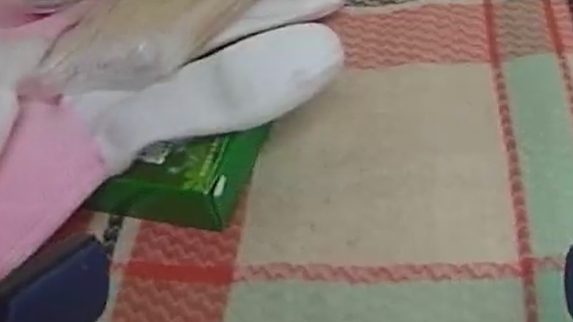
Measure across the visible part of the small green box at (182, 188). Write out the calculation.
Actual size ≈ 2.5 cm
Opposite edges: (174, 142), (190, 227)
Size in the image = √((190 - 174)² + (227 - 142)²) = 86 px
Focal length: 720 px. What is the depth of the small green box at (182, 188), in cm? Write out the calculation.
Depth = focal length · actual size / size in the image = 720 · 2.5 / 86 = 20.9 cm
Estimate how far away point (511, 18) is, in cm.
25.4
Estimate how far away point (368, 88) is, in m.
0.239
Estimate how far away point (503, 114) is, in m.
0.219
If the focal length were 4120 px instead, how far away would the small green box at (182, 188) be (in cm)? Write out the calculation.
Depth = focal length · actual size / size in the image = 4120 · 2.5 / 86 = 119.8 cm
